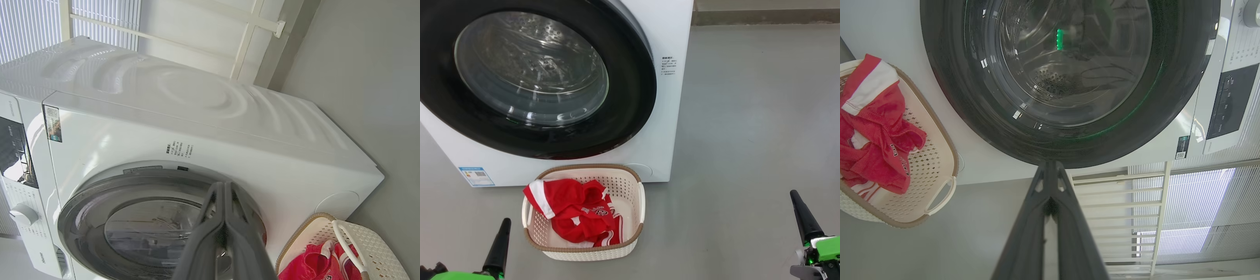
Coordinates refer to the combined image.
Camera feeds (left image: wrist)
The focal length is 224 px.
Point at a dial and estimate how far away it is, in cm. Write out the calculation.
Position in the image: (23, 215)
Edges: (15, 205), (33, 223)
Size in the image = sqrt((33 - 15)^2 + (223 - 205)^2) = 25 px
True size: about 5.7 cm
Depth = focal length * true size / size in the image = 224 * 5.7 / 25 = 51.1 cm
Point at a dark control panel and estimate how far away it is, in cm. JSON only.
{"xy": [10, 148], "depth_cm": 42.4}
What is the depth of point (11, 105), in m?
0.373
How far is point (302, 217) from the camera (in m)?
0.568
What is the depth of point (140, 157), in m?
0.446
